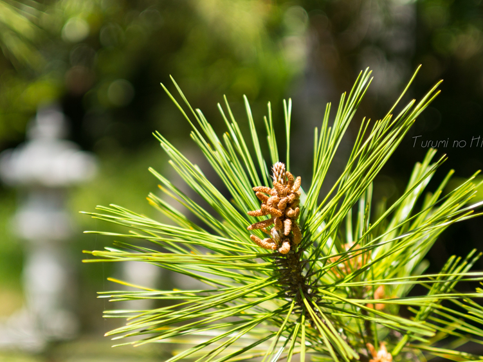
Euclidean distance pixel (x=463, y=47) to the blurred stone lantern at (x=44, y=232): 7.8 feet
spatial distance pixel (x=42, y=231) to pixel (x=56, y=256): 0.6 feet
farther item, pixel (x=56, y=256) vs pixel (x=463, y=47): pixel (x=56, y=256)
lens-to-blurred stone lantern at (x=44, y=232) distance: 9.7 feet
distance camera to pixel (x=42, y=231): 9.7 feet
